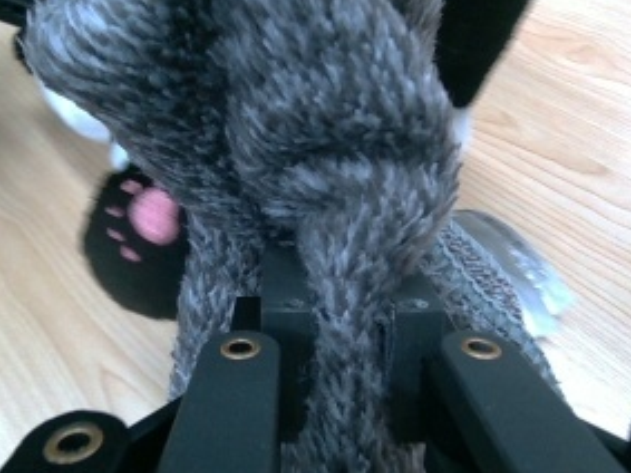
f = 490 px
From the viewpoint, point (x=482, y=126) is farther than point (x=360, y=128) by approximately 17.1cm.
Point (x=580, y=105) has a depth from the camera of 24.6cm.
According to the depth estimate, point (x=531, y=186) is 22.9cm from the camera.
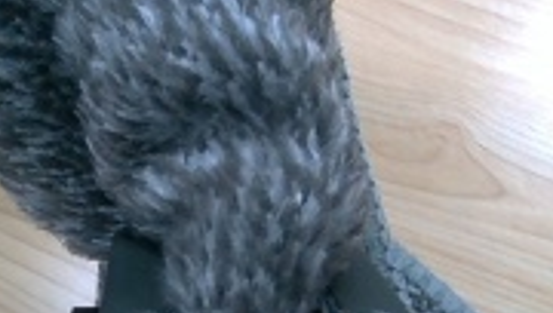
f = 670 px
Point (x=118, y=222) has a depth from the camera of 9.9cm.
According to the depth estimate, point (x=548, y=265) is 18.0cm from the camera.
